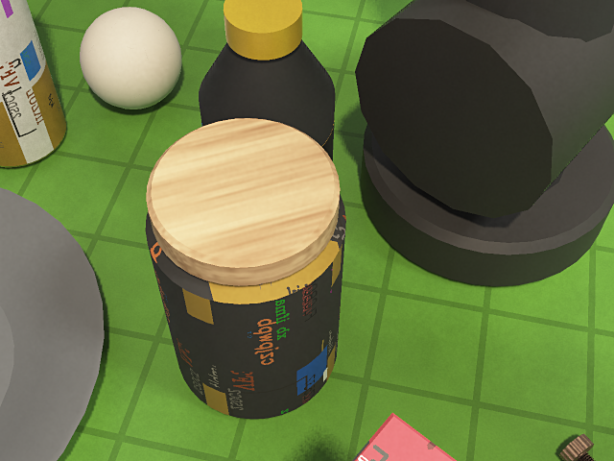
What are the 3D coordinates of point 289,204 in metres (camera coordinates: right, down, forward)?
(-0.006, -0.009, 0.287)

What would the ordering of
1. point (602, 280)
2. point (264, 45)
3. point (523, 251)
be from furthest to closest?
point (602, 280) → point (523, 251) → point (264, 45)

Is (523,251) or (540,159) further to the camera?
(523,251)

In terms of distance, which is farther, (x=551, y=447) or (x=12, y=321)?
(x=12, y=321)

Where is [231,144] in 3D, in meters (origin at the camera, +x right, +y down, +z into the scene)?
(-0.028, -0.032, 0.303)

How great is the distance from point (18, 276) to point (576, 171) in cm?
27.9

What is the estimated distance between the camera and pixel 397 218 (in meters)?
0.401

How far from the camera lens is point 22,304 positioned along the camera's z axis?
15.56 inches

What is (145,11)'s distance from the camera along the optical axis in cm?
45.8

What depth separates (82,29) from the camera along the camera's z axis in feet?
1.728

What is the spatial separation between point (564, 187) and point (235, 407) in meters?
0.191

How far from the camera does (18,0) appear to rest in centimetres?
39.1

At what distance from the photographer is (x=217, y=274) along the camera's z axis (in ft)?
0.911

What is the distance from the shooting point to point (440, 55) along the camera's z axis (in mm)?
327

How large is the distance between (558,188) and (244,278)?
0.195 m

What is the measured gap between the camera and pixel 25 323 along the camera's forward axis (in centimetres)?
39.0

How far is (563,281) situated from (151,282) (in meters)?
0.206
